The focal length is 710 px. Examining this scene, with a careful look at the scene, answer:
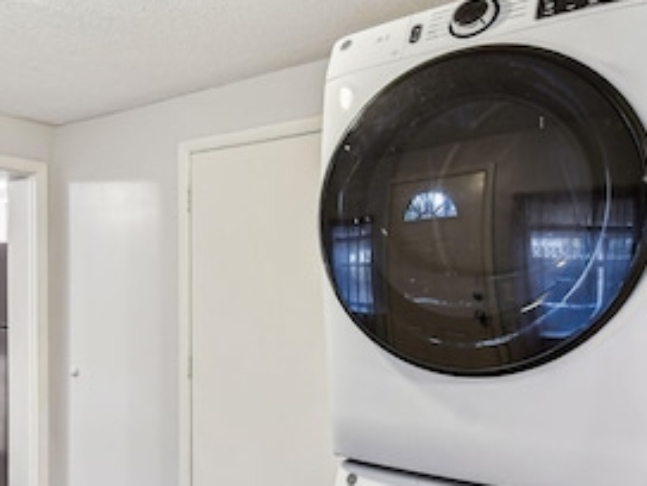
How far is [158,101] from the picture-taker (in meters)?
3.49

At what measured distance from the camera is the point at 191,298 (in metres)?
3.32

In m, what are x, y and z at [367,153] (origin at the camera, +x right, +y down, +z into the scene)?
(0.09, -0.20, 1.65)

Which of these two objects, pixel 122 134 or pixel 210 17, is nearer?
pixel 210 17

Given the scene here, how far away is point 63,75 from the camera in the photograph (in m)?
2.99

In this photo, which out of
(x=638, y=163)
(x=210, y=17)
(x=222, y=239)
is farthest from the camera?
(x=222, y=239)

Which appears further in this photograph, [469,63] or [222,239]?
[222,239]

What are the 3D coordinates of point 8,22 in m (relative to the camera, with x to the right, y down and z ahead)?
(-1.12, -0.79, 2.39)

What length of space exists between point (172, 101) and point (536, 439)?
256cm

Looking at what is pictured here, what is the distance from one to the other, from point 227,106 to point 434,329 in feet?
6.70

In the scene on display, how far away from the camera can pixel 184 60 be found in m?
2.92

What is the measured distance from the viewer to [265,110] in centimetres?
317

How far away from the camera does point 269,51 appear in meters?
2.87

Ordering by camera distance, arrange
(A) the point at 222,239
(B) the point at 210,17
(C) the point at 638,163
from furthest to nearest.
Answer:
(A) the point at 222,239, (B) the point at 210,17, (C) the point at 638,163

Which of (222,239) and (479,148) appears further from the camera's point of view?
(222,239)

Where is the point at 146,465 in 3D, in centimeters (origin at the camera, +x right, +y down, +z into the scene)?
(-90, 113, 343)

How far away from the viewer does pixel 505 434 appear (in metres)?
1.46

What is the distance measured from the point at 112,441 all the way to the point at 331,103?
2.55 m

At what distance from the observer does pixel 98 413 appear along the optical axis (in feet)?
11.9

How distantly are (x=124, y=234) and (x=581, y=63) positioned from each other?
2623mm

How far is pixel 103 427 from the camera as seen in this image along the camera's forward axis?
11.8ft

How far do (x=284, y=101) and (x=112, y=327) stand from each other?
1.48m

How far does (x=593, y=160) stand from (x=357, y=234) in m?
0.49
